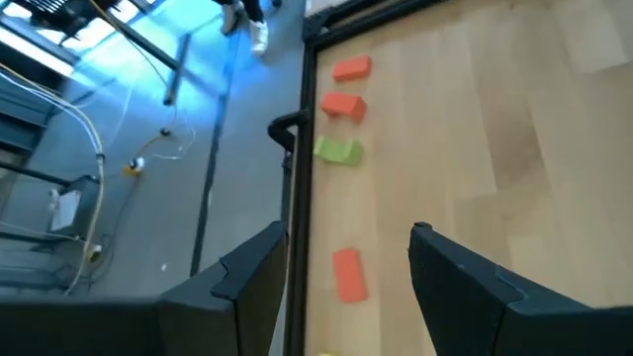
whether the red block at column 348, row 275 is farther from the viewer than the surface at column 123, row 141
no
I'd like to know the distance between the surface at column 123, row 141 and the red block at column 348, row 275. In meters, please. A rough figure will do.
approximately 3.0 m
Compute the depth of the surface at column 98, row 276 in camera coordinates. In meters, please. A rough figure will do.
approximately 2.2 m
When you look at this picture and think about how far things are from the camera, which would you say is nearer, the surface at column 157, row 27 or the surface at column 201, row 178?
the surface at column 201, row 178
Depth reading at the surface at column 426, row 290? In meters, please. A rough figure will do.
approximately 0.1 m
Which one is closer to the lens, the surface at column 351, row 131 or the surface at column 215, row 267, in this image?
the surface at column 215, row 267
